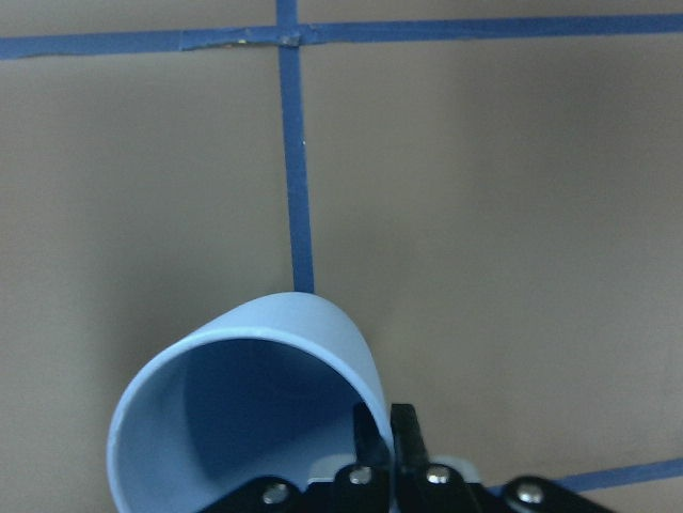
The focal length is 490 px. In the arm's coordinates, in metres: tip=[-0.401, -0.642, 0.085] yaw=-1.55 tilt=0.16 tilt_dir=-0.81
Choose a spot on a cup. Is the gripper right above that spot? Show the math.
Cup: at (250, 398)
Spot straight below the gripper: (352, 378)
Error right in the picture ≈ -0.048 m
Error up in the picture ≈ -0.005 m
Picture right, in the arm's axes = (cos(yaw), sin(yaw)) = (cos(-1.55), sin(-1.55)) = (0.021, -1.000)
Picture up, in the arm's axes = (-sin(yaw), cos(yaw)) = (1.000, 0.021)
Move = error right · picture right + error up · picture up = -0.048 · (0.021, -1.000) + (-0.005) · (1.000, 0.021) = (-0.006, 0.048) m
New position = tip + move = (-0.401, -0.642) + (-0.006, 0.048) = (-0.407, -0.594) m
Distance to move = √((-0.006)² + 0.048²) = 0.048 m
Lined up (within 0.02 m)? 0.048 ≥ 0.02, so no
